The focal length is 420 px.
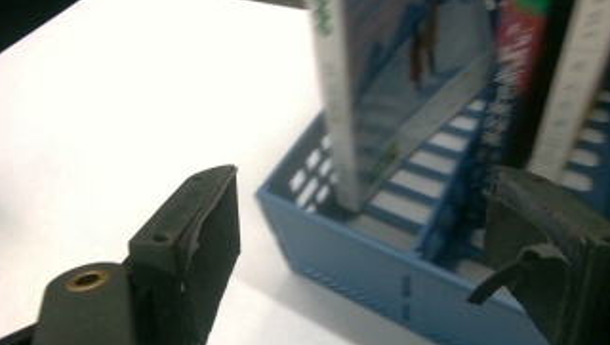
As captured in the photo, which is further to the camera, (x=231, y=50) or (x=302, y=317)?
(x=231, y=50)

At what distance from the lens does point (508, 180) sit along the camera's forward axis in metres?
0.089

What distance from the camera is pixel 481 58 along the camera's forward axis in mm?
331

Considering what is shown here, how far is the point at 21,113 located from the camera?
0.450 meters

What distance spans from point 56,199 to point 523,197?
380 millimetres

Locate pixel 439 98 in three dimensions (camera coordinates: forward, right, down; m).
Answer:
(0.313, 0.103, -0.057)

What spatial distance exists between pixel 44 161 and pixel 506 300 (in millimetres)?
404

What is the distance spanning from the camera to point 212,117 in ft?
1.280

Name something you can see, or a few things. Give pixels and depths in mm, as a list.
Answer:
- white book (342, 69): 198 mm

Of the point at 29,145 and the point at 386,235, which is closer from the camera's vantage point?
the point at 386,235

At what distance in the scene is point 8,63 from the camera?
20.39 inches

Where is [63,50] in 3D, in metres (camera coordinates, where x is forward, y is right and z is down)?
(0.513, -0.293, -0.149)

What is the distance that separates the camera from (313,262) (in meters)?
0.243

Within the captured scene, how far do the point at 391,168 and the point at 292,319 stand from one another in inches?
4.96

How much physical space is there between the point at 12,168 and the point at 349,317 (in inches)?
13.61

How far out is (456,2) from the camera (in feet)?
0.938

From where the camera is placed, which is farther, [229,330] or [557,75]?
[229,330]

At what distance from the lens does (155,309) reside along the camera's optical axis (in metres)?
0.071
